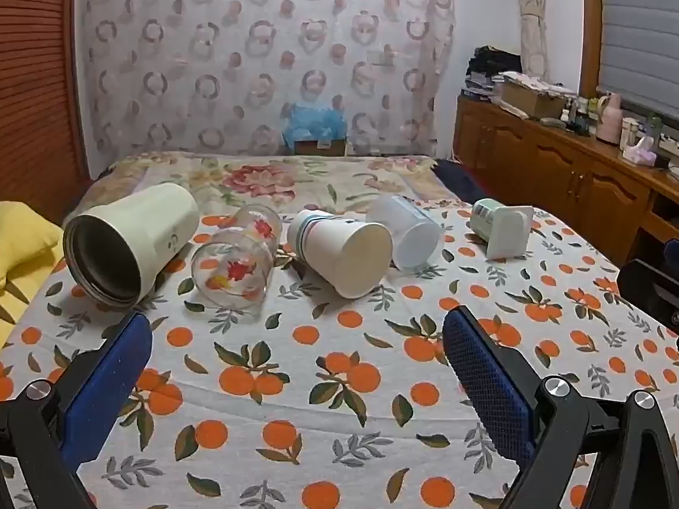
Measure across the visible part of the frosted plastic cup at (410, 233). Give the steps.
True size ≈ 8.7 cm
Opposite edges: (388, 195), (428, 265)
Size in the image = √((428 − 388)² + (265 − 195)²) = 81 px
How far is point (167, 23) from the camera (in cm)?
184.7
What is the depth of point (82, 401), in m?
0.061
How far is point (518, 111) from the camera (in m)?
1.630
